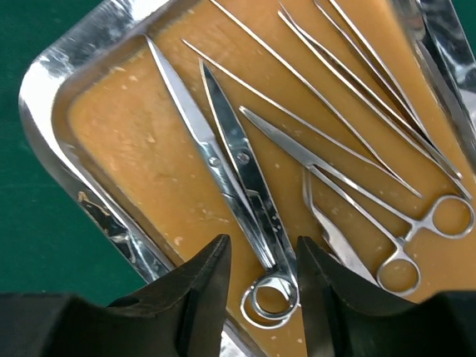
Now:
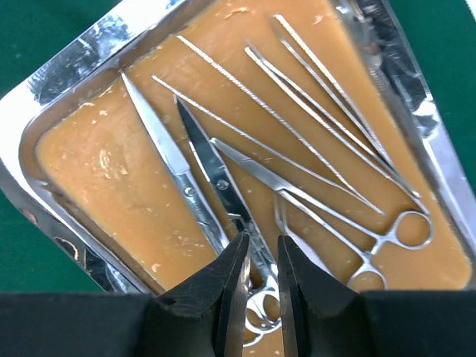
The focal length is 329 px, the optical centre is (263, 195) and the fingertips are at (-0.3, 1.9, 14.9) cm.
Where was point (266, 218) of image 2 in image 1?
[292, 195]
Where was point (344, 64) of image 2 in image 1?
[382, 30]
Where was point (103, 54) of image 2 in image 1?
[136, 15]
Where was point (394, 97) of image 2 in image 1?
[437, 68]
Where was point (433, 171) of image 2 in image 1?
out of view
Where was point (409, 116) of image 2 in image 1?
[452, 89]
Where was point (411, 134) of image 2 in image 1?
[454, 110]
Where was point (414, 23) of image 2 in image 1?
out of view
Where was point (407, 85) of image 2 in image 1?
[451, 53]
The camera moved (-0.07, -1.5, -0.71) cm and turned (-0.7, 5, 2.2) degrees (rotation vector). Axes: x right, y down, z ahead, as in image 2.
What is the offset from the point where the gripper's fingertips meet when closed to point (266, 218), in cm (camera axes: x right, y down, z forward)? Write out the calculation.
Same point in image 1: (292, 195)
Lens distortion: small
With the camera's turn undone = (292, 195) rotated by (0.7, -5, -2.2) degrees = (263, 190)
Disparity in y = 190 - 218 = -28 px
Pixels from centre = 190 - 195 = -5 px
Depth = (focal length * move down - pixels from centre * move ahead) / disparity = (329 * (-1.5) - (-5) * (-0.71)) / (-28) = (-493.5 - 3.55) / (-28) = -497.05 / (-28) = 17.8 cm
Right of the camera = (x - centre x) * depth / focal length = (266 - 263) * 17.8 / 329 = 0.2 cm
Down from the camera = (y - centre y) * depth / focal length = (218 - 195) * 17.8 / 329 = 1.2 cm
Offset = (right, down, depth) - fingertips = (0.2, 1.2, 17.8) - (-0.3, 1.9, 14.9) = (0.5, -0.7, 2.9) cm
Would closing now pinch that exact spot? no
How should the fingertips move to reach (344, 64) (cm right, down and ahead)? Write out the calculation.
Same point in image 1: (382, 30)
Lens distortion: small
With the camera's turn undone = (382, 30) rotated by (0.7, -5, -2.2) degrees = (345, 26)
Disparity in y = 26 - 64 = -38 px
Pixels from centre = 26 - 195 = -169 px
Depth = (focal length * move down - pixels from centre * move ahead) / disparity = (329 * (-1.5) - (-169) * (-0.71)) / (-38) = (-493.5 - 119.99) / (-38) = -613.49 / (-38) = 16.1 cm
Right of the camera = (x - centre x) * depth / focal length = (344 - 263) * 16.1 / 329 = 4.0 cm
Down from the camera = (y - centre y) * depth / focal length = (64 - 195) * 16.1 / 329 = -6.4 cm
Offset = (right, down, depth) - fingertips = (4.0, -6.4, 16.1) - (-0.3, 1.9, 14.9) = (4.3, -8.3, 1.2) cm
Would closing now pinch that exact spot? no
